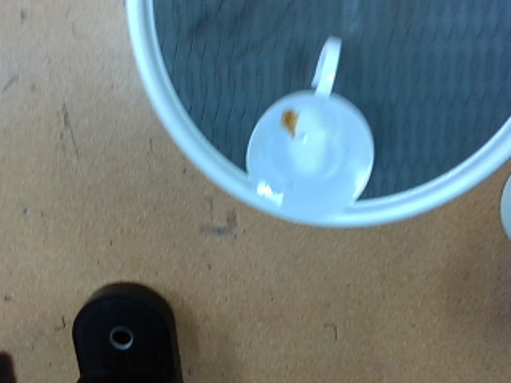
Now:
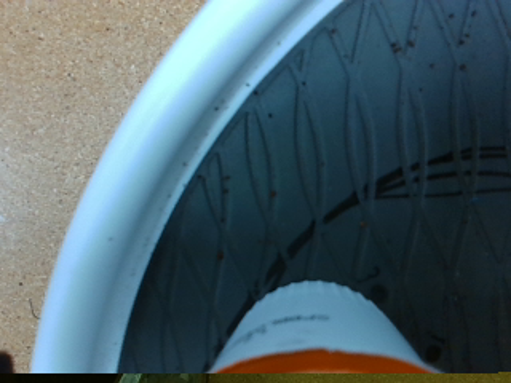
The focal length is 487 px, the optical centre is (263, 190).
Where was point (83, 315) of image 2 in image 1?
out of view
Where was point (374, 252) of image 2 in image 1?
out of view
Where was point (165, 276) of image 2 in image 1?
out of view
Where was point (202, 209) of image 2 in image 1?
out of view
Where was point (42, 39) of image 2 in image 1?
out of view
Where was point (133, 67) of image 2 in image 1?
out of view
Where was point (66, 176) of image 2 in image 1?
out of view
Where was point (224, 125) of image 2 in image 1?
out of view
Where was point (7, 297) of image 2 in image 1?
[57, 26]
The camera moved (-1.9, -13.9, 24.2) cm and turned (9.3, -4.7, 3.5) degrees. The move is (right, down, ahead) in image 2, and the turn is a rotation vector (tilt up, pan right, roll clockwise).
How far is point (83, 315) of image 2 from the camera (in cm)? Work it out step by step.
In image 1: out of view, so can't triangulate
Depth ~ 9.7 cm
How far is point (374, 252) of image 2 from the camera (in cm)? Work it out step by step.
In image 1: out of view, so can't triangulate
Depth ~ 10.0 cm
